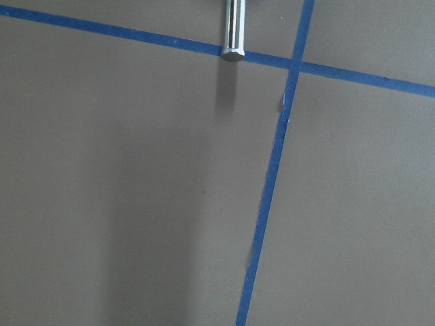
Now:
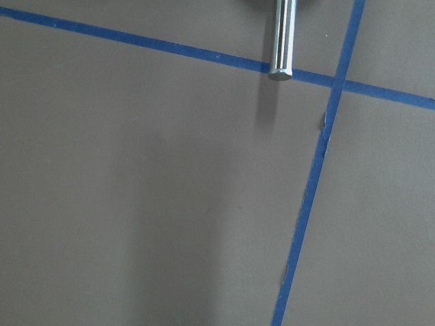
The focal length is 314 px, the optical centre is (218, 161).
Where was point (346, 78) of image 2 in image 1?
[303, 60]
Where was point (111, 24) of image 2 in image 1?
[66, 11]
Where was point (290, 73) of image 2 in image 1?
[242, 53]
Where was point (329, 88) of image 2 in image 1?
[287, 70]
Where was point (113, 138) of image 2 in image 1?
[73, 128]
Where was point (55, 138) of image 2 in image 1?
[12, 130]
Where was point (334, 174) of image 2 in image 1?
[294, 155]
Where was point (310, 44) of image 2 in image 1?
[266, 27]
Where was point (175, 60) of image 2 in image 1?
[132, 46]
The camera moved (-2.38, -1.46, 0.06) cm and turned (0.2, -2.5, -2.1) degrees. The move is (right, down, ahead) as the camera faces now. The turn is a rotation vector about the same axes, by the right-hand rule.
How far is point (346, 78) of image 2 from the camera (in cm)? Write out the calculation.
In image 1: (303, 60)
Lens distortion: small
Without the rotation = (303, 60) rotated by (-0.2, 2.5, 2.1) degrees = (321, 63)
Shift in x = 321 - 346 = -25 px
Pixels from centre = 321 - 218 = 103 px
Depth = (focal length · move right - pixels from centre · move ahead) / shift = (314 · (-2.38) - 103 · 0.06) / (-25) = (-747.32 - 6.18) / (-25) = -753.5 / (-25) = 30.1 cm
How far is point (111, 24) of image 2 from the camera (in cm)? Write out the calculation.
In image 1: (66, 11)
Lens distortion: small
Without the rotation = (66, 11) rotated by (-0.2, 2.5, 2.1) degrees = (88, 10)
Shift in x = 88 - 111 = -23 px
Pixels from centre = 88 - 218 = -130 px
Depth = (focal length · move right - pixels from centre · move ahead) / shift = (314 · (-2.38) - (-130) · 0.06) / (-23) = (-747.32 - (-7.8)) / (-23) = -739.52 / (-23) = 32.2 cm
